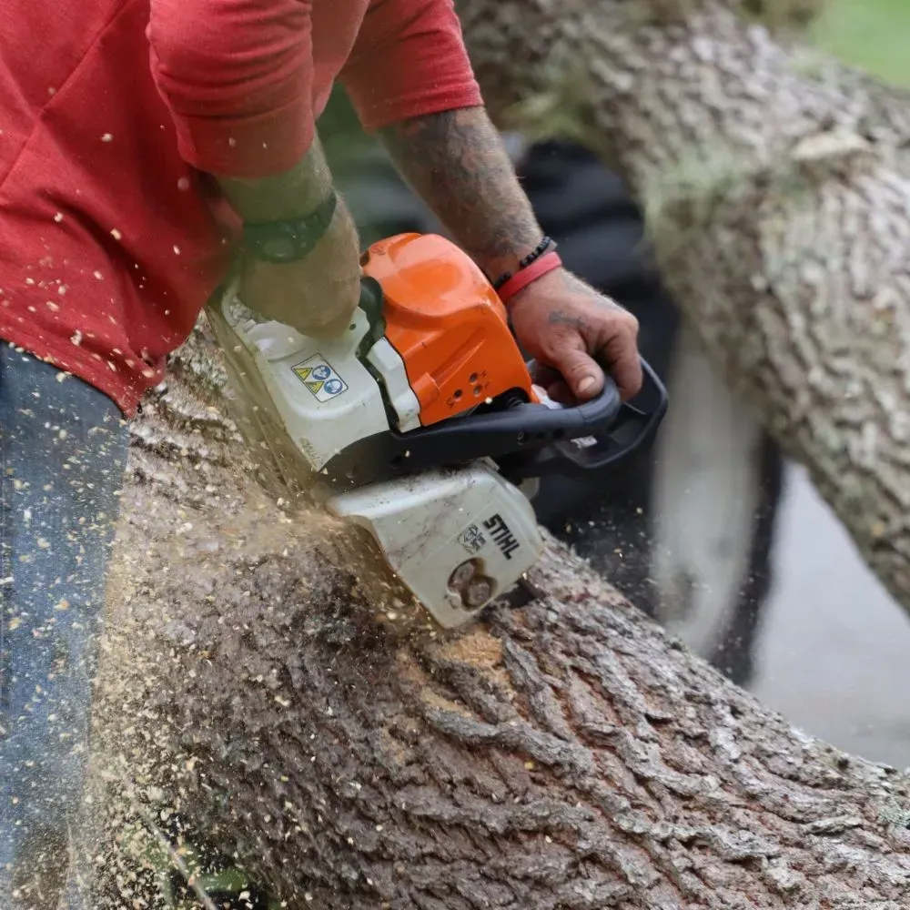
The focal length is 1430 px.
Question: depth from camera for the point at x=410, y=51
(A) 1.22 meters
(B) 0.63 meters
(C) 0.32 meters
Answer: (A)

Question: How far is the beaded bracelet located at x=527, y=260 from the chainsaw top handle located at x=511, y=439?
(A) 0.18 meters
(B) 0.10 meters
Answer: (A)

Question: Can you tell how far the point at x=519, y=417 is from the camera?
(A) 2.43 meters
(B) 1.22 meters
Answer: (B)

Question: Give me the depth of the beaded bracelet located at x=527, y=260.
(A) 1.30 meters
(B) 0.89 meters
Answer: (A)

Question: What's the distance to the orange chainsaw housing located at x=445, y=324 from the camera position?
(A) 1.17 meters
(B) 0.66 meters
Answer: (A)

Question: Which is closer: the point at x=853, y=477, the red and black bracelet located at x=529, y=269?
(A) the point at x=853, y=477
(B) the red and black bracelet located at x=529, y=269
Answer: (B)

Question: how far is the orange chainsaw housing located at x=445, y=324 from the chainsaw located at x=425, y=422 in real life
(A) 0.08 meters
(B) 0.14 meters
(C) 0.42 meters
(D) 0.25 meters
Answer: (A)

